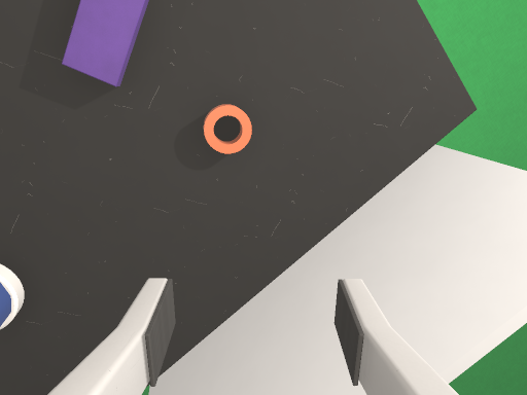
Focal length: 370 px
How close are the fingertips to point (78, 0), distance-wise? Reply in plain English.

The straight-line distance between the gripper tips and point (78, 0) is 36.8 cm.

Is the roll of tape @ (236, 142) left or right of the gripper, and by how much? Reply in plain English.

With respect to the gripper tips, the lateral displacement of the roll of tape is 2.3 cm left.

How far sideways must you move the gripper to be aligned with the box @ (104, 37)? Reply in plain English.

To line the gripper up with the box, it needs to move 14.6 cm left.

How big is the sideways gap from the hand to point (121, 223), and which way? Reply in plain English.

Relative to the jaws, the side-to-side position of point (121, 223) is 16.1 cm left.

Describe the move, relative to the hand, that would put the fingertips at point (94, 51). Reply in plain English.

Expressed in the hand's own frame, the displacement to point (94, 51) is 15.7 cm left, 10.0 cm up and 26.7 cm forward.

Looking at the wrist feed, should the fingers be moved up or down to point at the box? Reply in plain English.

In image space, the end effector points at the box after moving up.

